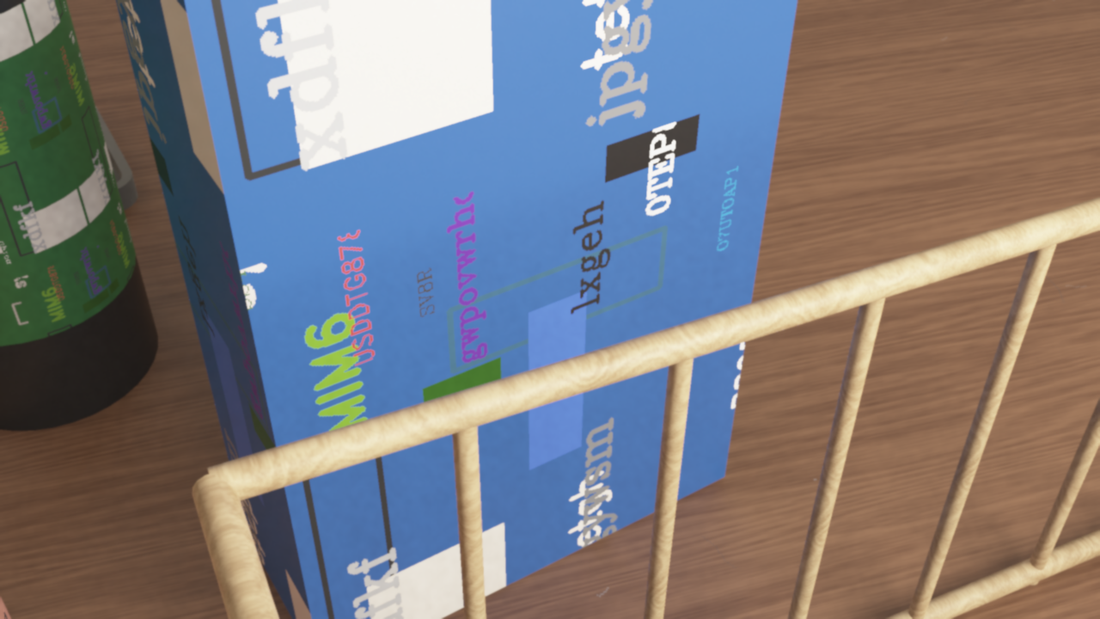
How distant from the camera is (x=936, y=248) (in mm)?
252

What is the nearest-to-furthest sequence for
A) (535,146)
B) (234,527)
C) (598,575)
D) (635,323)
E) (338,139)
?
(234,527)
(338,139)
(535,146)
(635,323)
(598,575)

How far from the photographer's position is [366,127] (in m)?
0.24

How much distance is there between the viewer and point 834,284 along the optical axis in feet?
0.79

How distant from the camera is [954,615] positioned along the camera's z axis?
358 mm

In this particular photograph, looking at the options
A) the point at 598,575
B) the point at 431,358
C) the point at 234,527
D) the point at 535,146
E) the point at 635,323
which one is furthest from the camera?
the point at 598,575

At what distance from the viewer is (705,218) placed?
1.051ft

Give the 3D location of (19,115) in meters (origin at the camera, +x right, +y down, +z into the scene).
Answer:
(-0.155, -0.057, 0.351)

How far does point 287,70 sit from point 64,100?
0.557 feet

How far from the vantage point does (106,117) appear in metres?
0.57

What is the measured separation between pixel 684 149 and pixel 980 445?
4.18 inches

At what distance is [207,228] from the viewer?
263 millimetres

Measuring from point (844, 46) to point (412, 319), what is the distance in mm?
422

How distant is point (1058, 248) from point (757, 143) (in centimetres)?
24.7

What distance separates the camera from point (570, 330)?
0.32 metres

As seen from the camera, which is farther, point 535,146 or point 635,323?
point 635,323

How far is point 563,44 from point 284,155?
6.6 cm

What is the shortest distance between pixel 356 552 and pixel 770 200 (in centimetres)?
27.8

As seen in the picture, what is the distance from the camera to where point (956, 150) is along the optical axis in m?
0.56

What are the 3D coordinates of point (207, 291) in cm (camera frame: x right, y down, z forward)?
(-8.3, -0.4, 29.0)

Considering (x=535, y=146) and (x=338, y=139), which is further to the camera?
(x=535, y=146)

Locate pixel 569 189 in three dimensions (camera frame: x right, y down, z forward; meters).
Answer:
(0.005, -0.029, 0.286)
